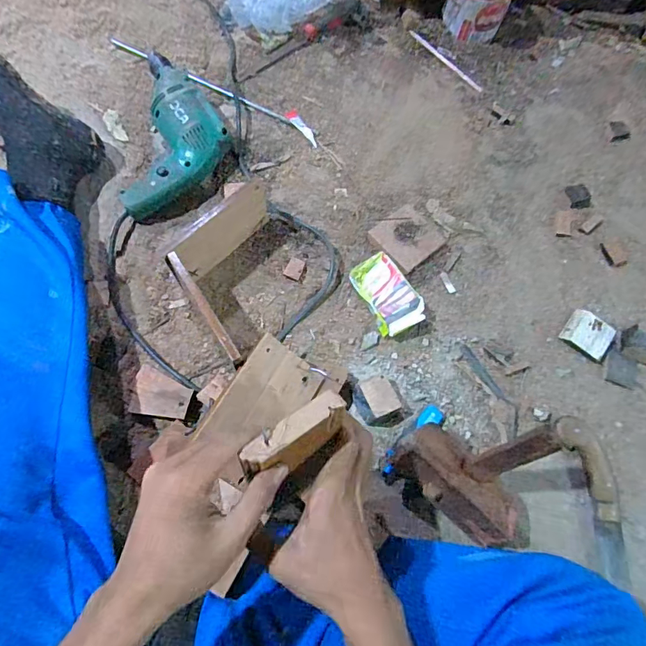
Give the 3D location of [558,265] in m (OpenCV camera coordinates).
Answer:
(0.332, -0.081, 0.635)

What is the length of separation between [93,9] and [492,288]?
84.1 cm

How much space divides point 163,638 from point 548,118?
2.909 feet

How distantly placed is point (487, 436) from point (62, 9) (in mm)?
1001

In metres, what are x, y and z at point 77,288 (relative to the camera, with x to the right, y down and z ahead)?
(-0.273, -0.038, 0.499)

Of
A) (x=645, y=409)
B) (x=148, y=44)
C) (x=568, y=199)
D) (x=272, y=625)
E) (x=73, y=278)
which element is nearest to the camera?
(x=272, y=625)

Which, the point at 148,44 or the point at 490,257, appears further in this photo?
the point at 148,44

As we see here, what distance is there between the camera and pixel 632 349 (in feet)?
1.891

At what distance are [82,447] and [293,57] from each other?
26.49 inches

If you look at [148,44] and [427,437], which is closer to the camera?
[427,437]

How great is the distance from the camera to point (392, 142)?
0.696 metres

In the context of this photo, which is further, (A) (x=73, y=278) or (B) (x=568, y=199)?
(B) (x=568, y=199)

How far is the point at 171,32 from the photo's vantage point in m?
0.766

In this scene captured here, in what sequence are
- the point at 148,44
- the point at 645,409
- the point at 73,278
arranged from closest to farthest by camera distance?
the point at 73,278, the point at 645,409, the point at 148,44

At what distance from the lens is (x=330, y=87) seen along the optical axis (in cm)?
73.7

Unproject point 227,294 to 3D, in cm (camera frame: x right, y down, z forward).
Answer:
(-12.4, -3.7, 58.4)

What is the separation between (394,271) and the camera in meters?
0.575

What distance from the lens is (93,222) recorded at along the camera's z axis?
0.612m

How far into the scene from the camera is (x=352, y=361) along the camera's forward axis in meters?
0.553

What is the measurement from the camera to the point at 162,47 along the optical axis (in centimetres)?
74.8

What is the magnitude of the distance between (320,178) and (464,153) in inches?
9.14

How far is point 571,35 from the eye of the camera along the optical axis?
831 millimetres

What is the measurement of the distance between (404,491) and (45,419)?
377 mm
